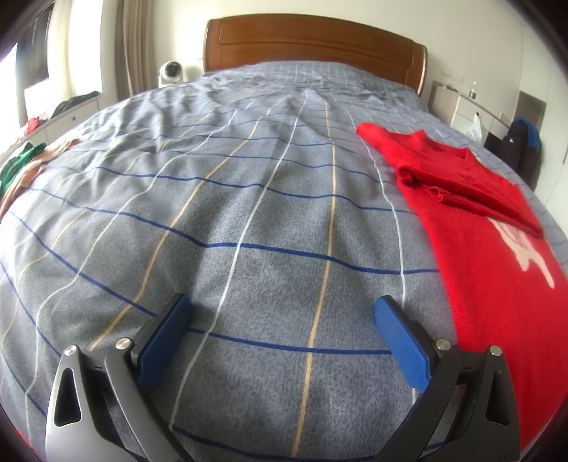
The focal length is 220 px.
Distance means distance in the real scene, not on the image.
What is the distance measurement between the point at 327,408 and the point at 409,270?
8.3cm

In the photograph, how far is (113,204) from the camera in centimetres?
13.1

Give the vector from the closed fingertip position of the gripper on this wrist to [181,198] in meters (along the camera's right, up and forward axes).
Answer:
(-0.068, 0.060, 0.006)

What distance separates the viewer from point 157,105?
391 millimetres

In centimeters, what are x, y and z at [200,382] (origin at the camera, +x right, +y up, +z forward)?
(-3.1, -5.5, 6.6)

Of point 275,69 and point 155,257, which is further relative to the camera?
point 275,69

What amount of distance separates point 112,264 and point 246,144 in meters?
0.176

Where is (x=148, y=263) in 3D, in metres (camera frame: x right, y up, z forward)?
(-0.069, -0.014, 0.098)

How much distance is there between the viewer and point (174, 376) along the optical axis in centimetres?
6.5

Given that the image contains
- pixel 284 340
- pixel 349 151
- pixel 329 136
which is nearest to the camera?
pixel 284 340

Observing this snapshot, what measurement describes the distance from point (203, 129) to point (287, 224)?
0.711 ft

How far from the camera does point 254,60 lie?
127.7 cm

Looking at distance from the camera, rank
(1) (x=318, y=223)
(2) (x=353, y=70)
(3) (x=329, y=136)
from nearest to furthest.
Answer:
(1) (x=318, y=223) < (3) (x=329, y=136) < (2) (x=353, y=70)

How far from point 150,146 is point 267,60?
1.605 m

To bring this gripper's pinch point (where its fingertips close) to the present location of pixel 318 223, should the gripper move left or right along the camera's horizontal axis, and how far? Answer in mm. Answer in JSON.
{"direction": "right", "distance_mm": 22}

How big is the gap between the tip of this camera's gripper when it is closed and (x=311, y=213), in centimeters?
5.2

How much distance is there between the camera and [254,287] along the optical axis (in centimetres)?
9.6

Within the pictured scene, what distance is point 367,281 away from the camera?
101 millimetres

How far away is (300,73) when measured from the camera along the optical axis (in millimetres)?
1032

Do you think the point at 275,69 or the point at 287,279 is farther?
the point at 275,69

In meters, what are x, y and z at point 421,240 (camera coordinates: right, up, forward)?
(0.094, -0.003, 0.127)

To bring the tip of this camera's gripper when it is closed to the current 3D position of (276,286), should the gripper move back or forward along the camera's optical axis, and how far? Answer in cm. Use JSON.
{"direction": "back", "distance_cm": 3.3}

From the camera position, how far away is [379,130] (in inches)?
9.69

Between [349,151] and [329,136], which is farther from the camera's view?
[329,136]

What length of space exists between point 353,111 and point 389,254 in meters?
0.454

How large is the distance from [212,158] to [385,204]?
0.501ft

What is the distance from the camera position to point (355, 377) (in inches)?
2.74
